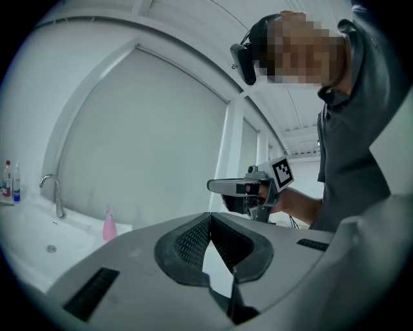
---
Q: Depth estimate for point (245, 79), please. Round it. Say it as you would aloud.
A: Forty-one inches.
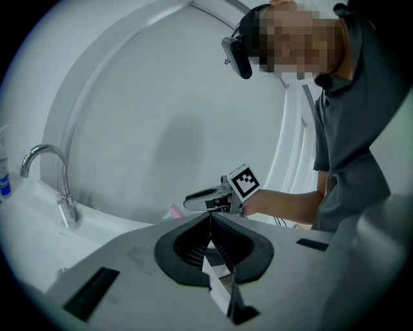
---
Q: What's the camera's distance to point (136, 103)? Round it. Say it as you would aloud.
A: Fourteen inches.
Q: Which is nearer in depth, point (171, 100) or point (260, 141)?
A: Point (171, 100).
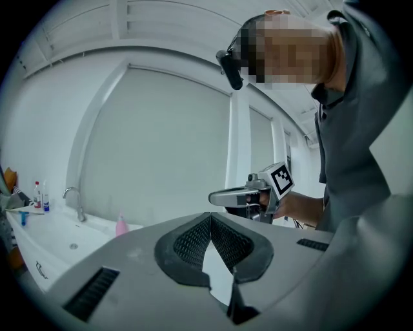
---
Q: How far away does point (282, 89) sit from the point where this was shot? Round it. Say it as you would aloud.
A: Forty-seven inches.
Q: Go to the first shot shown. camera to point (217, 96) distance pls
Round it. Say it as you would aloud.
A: Fifty inches.
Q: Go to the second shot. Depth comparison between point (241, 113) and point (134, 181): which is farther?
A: Point (241, 113).
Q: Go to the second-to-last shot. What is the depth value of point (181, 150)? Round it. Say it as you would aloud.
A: Twenty inches.
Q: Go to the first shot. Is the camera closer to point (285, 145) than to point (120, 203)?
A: No.
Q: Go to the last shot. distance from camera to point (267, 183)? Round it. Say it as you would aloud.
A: Eight inches.
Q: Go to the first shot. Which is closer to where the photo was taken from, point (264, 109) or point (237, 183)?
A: Point (237, 183).
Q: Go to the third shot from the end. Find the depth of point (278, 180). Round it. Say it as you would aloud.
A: Seven inches.
